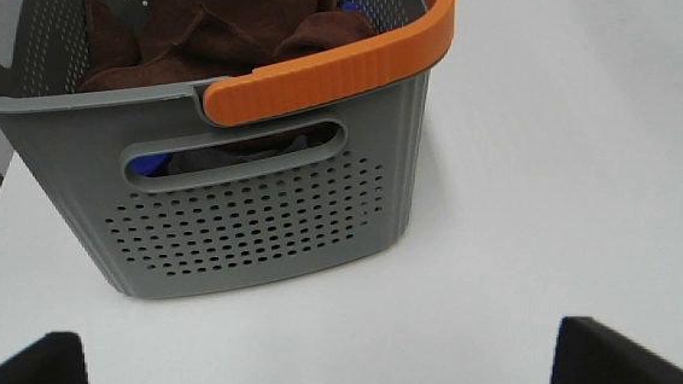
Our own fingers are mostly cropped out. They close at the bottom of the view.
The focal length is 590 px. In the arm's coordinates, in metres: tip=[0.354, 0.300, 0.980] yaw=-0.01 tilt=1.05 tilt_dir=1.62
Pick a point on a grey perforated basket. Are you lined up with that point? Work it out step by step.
Grey perforated basket: pixel (258, 225)
Where the gripper would land if it went straight down: below the image
Error right in the image ≈ -0.049 m
Error up in the image ≈ 0.177 m
Image right, in the arm's axes = (cos(yaw), sin(yaw)) = (cos(-0.01), sin(-0.01)) = (1.000, -0.010)
Image up, in the arm's axes = (-sin(yaw), cos(yaw)) = (0.010, 1.000)
Move = error right * image right + error up * image up = -0.049 * (1.000, -0.010) + 0.177 * (0.010, 1.000) = (-0.047, 0.177) m
Goal = tip + move = (0.354, 0.300) + (-0.047, 0.177) = (0.307, 0.477) m
Length of the move = sqrt((-0.047)^2 + 0.177^2) = 0.183 m
Lined up (within 0.02 m)? 0.183 >= 0.02, so no
